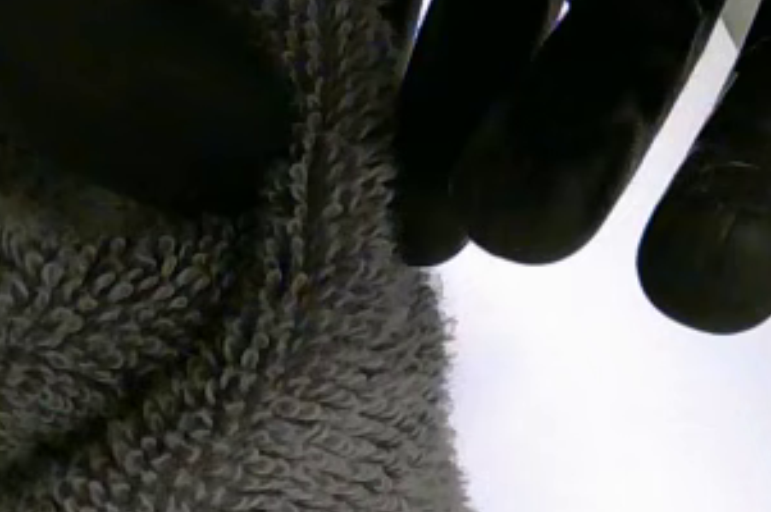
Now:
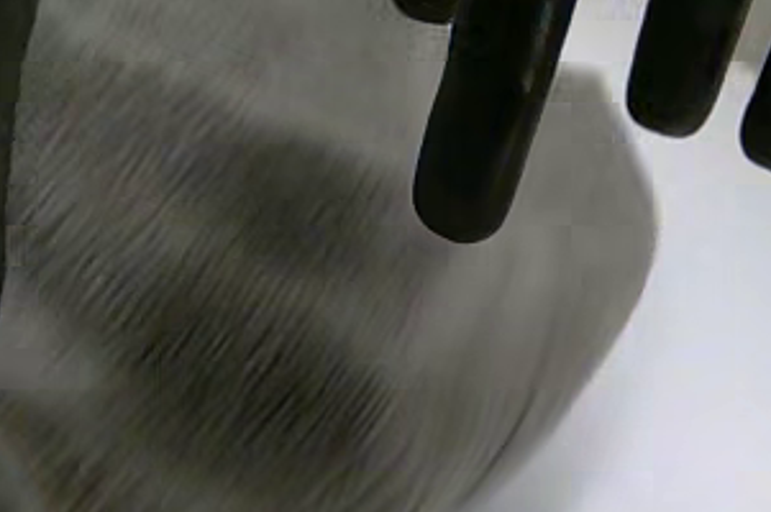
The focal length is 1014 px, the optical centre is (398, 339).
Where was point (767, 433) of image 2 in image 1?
out of view
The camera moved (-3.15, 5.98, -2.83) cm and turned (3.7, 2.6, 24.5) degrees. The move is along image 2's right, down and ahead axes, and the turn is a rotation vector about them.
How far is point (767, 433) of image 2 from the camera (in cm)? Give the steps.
Same point in image 1: out of view, so can't triangulate
Depth ≈ 44.1 cm
